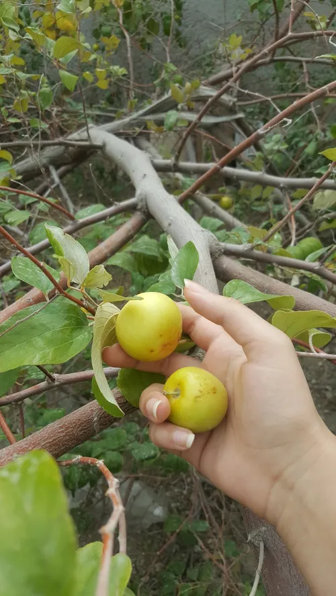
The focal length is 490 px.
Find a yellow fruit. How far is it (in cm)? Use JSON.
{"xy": [149, 327], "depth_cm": 27.0}
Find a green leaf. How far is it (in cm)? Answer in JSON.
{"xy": [98, 345], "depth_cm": 26.8}
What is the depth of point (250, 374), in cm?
27.7
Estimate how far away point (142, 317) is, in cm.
27.3
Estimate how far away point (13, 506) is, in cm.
13.5
